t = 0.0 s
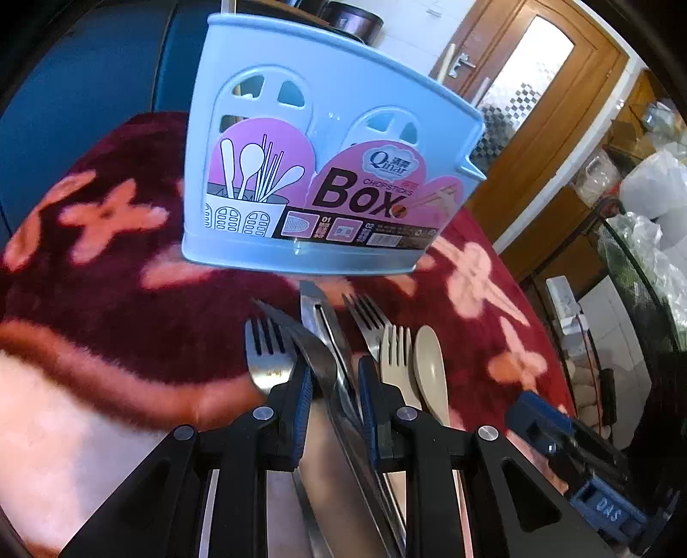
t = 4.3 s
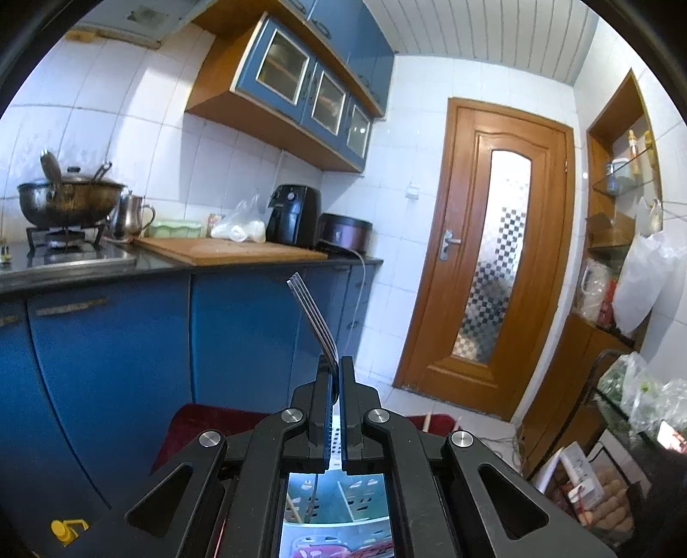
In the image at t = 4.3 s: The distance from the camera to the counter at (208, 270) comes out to 0.543 meters.
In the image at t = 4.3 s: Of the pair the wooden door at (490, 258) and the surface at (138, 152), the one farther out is the wooden door at (490, 258).
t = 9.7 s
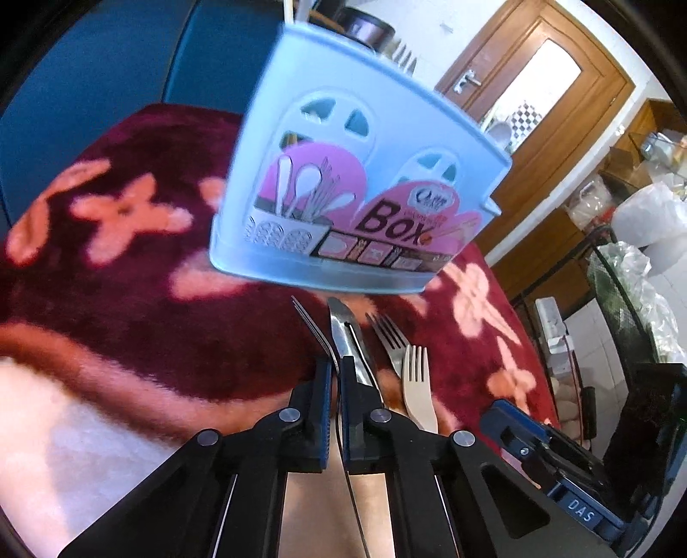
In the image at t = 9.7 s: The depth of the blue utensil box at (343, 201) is 0.126 meters.
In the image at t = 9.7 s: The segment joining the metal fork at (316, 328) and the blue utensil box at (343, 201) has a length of 0.073 meters.
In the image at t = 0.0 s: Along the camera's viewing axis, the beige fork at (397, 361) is 0.144 meters out.
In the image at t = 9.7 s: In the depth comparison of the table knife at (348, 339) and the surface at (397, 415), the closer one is the surface at (397, 415).
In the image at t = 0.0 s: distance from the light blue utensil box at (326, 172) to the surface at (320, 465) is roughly 0.136 meters
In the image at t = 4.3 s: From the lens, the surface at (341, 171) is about 1.620 meters away.
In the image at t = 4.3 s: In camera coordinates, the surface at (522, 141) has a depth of 1.106 meters.
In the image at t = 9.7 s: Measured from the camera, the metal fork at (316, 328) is 0.154 meters away.
